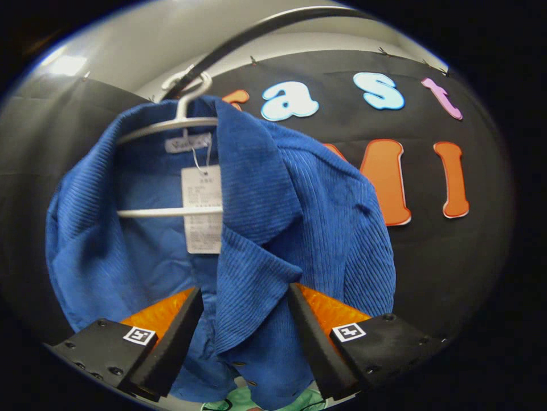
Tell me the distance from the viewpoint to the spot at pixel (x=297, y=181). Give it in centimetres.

14.2

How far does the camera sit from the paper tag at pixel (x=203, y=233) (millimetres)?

168

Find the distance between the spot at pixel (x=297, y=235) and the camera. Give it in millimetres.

144

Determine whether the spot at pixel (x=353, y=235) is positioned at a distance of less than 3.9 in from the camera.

nope

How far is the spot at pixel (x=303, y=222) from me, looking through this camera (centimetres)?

14.3

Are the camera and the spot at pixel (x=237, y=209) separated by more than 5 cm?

yep

